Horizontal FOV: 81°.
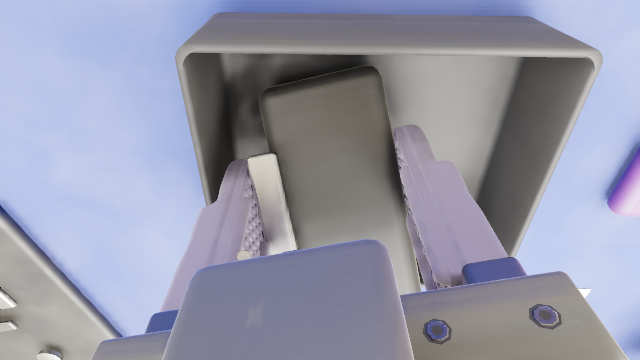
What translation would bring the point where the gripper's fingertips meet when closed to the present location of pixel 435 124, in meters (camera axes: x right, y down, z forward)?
(0.050, -0.021, 0.013)

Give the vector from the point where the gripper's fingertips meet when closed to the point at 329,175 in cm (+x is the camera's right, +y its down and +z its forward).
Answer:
(0.0, 0.2, -1.3)

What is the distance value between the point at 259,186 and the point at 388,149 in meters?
0.051

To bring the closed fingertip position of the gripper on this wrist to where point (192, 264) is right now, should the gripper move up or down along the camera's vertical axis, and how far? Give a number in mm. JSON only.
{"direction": "down", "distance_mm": 28}

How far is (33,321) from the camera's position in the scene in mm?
251

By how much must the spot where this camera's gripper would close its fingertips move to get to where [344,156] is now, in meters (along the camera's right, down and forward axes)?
(0.006, -0.005, -0.014)

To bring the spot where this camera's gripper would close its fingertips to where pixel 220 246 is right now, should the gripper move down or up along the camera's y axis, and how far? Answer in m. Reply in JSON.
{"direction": "down", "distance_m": 0.024}

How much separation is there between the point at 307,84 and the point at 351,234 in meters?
0.061

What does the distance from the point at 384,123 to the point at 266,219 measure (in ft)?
0.191

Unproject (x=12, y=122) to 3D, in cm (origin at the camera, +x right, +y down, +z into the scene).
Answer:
(-14.3, -2.7, 17.4)

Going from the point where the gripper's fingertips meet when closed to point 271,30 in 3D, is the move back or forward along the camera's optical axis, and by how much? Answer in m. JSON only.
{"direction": "back", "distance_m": 0.036}

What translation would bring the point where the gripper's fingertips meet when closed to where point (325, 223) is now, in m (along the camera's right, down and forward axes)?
(-0.001, 0.021, -0.010)

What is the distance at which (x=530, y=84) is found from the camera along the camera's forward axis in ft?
0.483

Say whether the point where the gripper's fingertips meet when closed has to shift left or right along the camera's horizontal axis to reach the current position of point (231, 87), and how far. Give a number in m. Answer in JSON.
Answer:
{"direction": "left", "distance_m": 0.041}

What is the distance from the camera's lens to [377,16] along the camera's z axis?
0.462 ft

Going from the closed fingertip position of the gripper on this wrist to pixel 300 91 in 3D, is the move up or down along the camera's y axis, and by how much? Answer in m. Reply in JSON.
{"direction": "up", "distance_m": 0.030}

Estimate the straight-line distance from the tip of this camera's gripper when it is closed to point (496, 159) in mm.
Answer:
81

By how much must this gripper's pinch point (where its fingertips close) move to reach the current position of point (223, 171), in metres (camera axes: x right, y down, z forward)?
(-0.045, 0.000, 0.003)

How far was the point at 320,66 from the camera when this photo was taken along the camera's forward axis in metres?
0.156

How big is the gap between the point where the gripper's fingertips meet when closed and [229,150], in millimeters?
48
